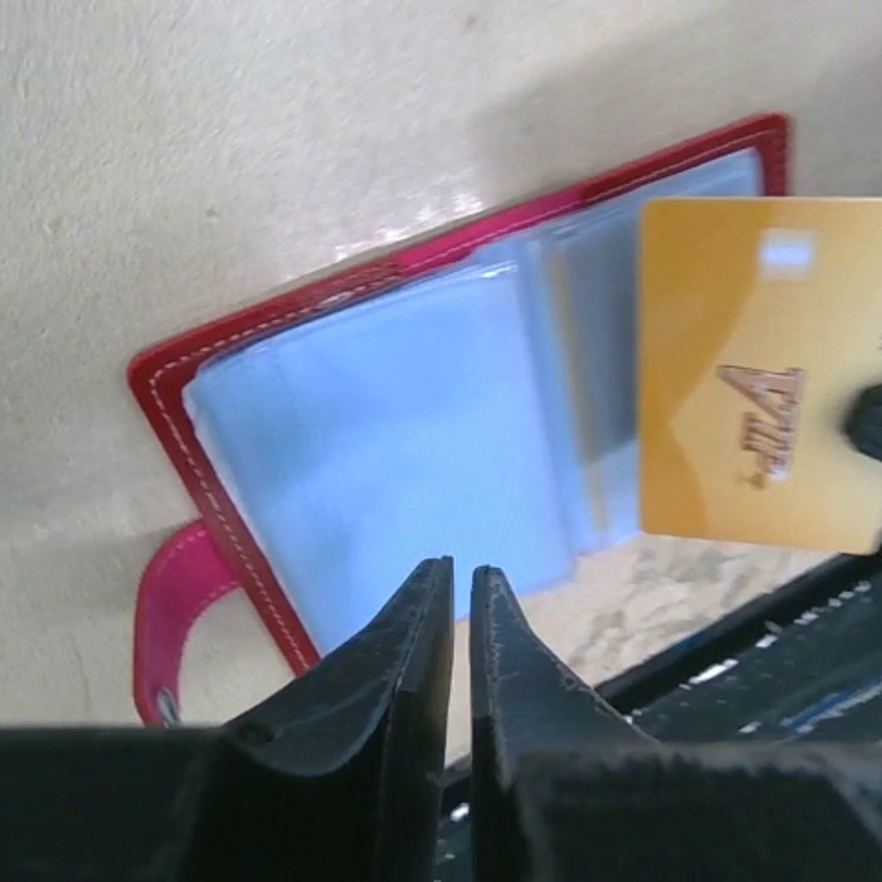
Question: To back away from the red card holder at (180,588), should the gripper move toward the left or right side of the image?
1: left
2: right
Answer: 2

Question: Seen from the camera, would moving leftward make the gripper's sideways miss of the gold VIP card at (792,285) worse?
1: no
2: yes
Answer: 2

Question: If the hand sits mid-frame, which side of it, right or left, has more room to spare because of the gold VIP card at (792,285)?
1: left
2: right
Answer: 1

